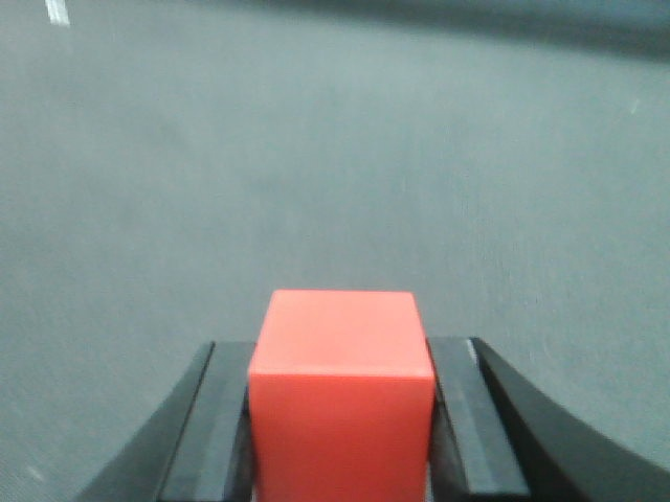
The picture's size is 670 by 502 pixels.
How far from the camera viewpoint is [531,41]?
2.479ft

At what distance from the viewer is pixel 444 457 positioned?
86 mm

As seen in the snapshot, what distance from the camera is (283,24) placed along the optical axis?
766 millimetres

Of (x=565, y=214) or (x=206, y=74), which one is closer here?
(x=565, y=214)

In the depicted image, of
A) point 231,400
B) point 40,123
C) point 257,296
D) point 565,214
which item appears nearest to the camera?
point 231,400

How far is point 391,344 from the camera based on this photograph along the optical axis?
0.098m

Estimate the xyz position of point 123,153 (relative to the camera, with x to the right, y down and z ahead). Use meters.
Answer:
(-0.202, -0.075, 0.494)

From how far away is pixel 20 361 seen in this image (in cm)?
31.6

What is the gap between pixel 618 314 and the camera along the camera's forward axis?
14.88 inches

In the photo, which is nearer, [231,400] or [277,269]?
[231,400]

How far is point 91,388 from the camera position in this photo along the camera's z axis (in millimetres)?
305

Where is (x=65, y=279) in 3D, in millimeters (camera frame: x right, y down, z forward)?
(-191, 33, 369)

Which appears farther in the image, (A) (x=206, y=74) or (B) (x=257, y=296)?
(A) (x=206, y=74)

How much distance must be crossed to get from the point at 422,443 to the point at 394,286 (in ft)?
0.959

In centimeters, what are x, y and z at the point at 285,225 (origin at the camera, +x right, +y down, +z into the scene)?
(-4.2, -0.6, 43.1)

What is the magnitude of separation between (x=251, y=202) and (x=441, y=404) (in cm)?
37.6

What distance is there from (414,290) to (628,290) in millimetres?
164

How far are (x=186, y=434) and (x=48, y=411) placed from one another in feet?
0.856

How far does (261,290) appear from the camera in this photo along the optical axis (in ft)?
1.227

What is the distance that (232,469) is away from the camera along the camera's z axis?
0.256 feet

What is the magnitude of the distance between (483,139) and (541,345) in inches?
10.61

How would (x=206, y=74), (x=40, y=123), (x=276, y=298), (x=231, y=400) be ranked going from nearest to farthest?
(x=231, y=400), (x=276, y=298), (x=40, y=123), (x=206, y=74)

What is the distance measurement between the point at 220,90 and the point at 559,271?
1.355 feet
